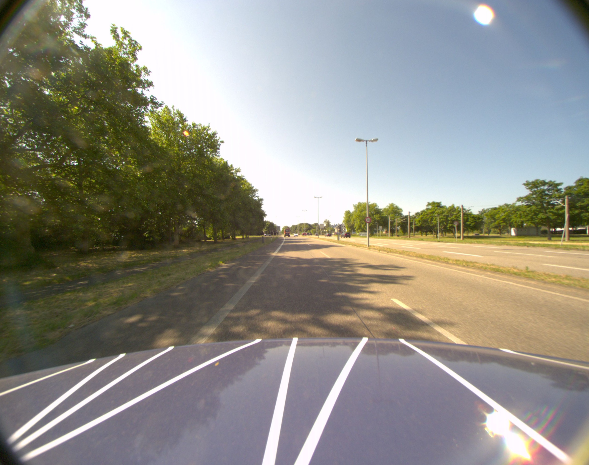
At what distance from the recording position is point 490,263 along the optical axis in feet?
35.1

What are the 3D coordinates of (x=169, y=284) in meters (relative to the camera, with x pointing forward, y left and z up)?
(6.92, 4.21, -1.67)

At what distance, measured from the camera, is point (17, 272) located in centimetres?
1080

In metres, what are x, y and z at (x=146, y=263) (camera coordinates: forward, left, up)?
(14.15, 10.21, -1.95)

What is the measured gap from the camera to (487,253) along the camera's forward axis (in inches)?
627

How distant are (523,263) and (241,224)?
114 ft

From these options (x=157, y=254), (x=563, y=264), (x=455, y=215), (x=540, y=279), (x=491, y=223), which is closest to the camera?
(x=540, y=279)

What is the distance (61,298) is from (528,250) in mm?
29822

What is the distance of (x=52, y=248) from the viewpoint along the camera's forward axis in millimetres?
26337

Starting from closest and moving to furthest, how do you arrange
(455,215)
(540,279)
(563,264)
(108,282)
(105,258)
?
1. (540,279)
2. (108,282)
3. (563,264)
4. (105,258)
5. (455,215)

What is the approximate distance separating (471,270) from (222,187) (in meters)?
23.8

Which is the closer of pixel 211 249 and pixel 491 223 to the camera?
pixel 211 249

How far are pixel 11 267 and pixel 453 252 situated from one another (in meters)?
30.9

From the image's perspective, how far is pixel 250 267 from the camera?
1034cm

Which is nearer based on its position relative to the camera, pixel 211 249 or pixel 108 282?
pixel 108 282

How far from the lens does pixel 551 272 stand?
8337 mm

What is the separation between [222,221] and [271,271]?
59.9 feet

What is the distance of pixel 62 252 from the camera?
22969 mm

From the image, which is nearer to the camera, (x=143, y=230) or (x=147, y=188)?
(x=147, y=188)

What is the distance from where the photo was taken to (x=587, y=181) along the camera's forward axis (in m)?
38.1

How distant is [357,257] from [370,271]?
4.84 m

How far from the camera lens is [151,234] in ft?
86.4

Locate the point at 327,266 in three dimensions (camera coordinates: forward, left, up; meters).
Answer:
(9.94, -1.52, -1.53)
